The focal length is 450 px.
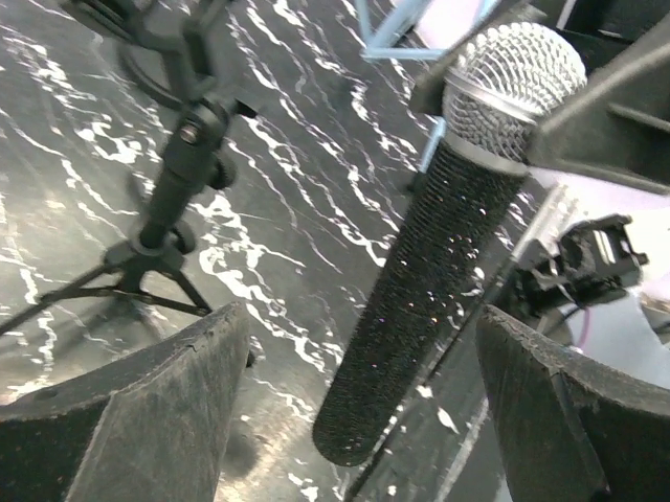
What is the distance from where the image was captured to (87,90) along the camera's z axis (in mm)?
379

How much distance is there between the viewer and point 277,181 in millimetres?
441

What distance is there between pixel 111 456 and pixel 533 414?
0.08 meters

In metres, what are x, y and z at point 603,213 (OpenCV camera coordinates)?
(0.462, -0.064, 0.743)

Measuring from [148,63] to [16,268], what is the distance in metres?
0.21

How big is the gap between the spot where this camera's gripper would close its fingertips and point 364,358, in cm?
6.4

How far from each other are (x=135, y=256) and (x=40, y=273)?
98mm

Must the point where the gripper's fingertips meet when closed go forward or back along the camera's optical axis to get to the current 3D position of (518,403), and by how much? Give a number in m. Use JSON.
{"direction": "back", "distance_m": 0.046}

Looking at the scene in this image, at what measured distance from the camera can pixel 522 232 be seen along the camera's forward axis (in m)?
0.64

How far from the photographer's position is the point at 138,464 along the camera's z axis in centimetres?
8.0

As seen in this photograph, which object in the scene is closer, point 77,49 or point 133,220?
point 133,220

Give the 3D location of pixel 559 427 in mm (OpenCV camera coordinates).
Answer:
(42, 33, 80)

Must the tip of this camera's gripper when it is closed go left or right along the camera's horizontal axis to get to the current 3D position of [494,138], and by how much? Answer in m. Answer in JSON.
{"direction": "right", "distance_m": 0.045}

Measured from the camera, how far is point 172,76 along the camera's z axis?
161 millimetres

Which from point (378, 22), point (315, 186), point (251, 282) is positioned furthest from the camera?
point (378, 22)

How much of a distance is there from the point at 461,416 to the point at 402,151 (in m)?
0.32

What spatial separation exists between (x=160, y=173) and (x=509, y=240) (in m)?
0.51

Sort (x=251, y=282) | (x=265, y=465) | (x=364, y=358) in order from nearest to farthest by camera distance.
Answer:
(x=364, y=358), (x=265, y=465), (x=251, y=282)

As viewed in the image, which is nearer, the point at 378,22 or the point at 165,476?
the point at 165,476

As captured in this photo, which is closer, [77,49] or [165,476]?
[165,476]

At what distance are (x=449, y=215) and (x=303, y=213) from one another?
0.29m

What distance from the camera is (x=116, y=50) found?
1.340 feet

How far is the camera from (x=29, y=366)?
0.28 meters

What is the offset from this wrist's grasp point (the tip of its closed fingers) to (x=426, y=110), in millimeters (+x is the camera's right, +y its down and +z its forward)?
(28, -76, 31)

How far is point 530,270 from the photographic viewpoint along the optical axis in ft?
1.80

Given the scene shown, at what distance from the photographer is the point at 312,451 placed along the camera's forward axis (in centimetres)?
34.6

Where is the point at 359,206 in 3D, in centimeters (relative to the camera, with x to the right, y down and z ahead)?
(2.7, -4.7, 48.4)
